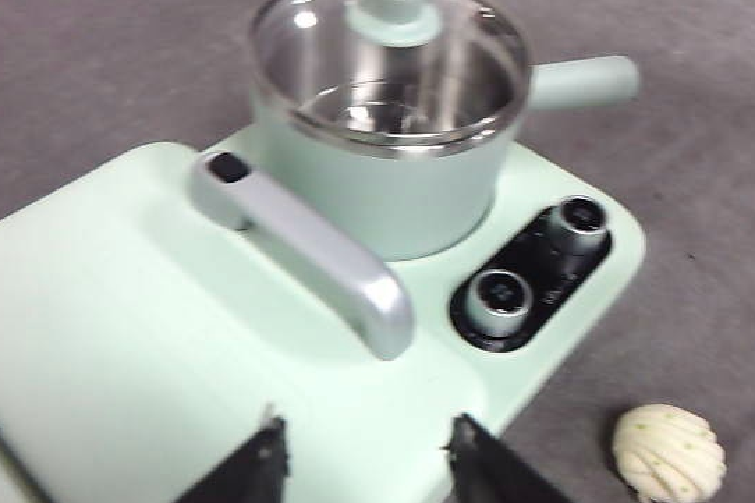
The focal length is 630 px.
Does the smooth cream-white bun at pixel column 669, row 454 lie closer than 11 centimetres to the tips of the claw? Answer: No.
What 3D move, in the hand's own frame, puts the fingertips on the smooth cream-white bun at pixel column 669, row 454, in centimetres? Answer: The gripper should go 15.6 centimetres to the right, 13.1 centimetres down and 17.8 centimetres forward.
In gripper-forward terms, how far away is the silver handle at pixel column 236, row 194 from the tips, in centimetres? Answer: 19.0 centimetres from the fingertips.
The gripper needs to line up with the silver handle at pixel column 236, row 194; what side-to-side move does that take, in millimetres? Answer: Around 65 millimetres to the left.
